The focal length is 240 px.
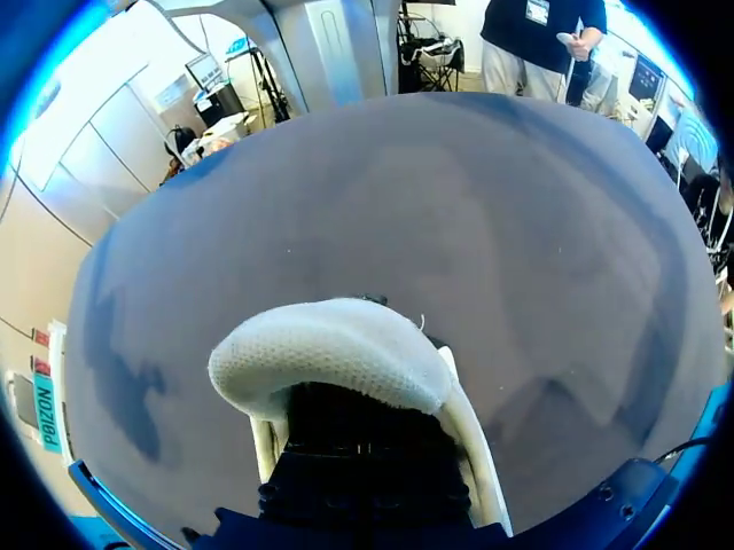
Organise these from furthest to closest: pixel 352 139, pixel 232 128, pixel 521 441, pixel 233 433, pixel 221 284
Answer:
pixel 232 128 > pixel 352 139 > pixel 221 284 > pixel 233 433 > pixel 521 441

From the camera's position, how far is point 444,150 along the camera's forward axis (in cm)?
21.2

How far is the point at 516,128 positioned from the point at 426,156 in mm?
154

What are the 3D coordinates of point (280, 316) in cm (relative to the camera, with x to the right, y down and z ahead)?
(-1.8, 0.8, 4.8)

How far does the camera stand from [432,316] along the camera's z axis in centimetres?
15.1

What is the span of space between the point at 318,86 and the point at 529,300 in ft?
2.130

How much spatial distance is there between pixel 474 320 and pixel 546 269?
0.077m

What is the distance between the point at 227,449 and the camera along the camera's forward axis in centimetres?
12.9

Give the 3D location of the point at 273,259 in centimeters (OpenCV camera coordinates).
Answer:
(-7.5, -1.7, 18.8)

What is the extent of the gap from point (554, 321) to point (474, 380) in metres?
0.076

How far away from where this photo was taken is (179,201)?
263mm

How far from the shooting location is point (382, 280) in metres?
0.166

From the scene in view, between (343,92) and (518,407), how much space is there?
2.235 feet

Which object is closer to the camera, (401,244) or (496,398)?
(496,398)

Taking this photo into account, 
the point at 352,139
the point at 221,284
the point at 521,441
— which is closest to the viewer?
the point at 521,441

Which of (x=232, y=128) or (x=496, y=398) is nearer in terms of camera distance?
(x=496, y=398)

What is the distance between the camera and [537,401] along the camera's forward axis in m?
0.115

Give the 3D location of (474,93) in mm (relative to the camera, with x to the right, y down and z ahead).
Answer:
(172, -295, 267)

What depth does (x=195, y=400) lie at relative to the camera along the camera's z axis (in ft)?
0.484

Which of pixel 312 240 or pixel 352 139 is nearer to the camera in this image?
pixel 312 240

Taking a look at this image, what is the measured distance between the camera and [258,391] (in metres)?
0.049

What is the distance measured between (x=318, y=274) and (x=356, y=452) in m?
0.133

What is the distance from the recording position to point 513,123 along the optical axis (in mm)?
226
